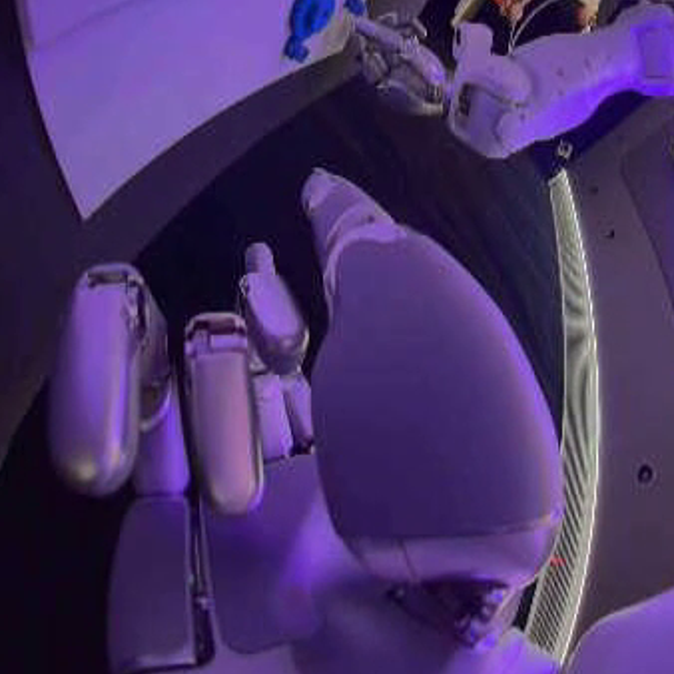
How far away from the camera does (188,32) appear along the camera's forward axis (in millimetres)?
112

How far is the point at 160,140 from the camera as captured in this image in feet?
0.54

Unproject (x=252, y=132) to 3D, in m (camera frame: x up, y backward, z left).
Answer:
(0.221, -0.313, 0.117)

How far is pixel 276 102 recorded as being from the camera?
12.14 inches

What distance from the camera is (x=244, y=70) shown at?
191 mm

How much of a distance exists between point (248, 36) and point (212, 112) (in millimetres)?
67

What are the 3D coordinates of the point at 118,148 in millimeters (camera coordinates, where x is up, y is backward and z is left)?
(98, -129, 151)

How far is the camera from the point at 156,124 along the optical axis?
148 millimetres

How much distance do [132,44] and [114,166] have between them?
0.07 meters

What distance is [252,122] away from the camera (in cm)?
29.6

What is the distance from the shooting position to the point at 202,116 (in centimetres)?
19.0

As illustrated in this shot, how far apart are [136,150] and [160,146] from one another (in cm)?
2.7

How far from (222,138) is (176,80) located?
0.446 feet

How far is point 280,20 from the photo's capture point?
0.17 meters

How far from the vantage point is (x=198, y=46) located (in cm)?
12.8

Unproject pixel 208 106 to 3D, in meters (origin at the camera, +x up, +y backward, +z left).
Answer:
(0.161, -0.188, 0.116)
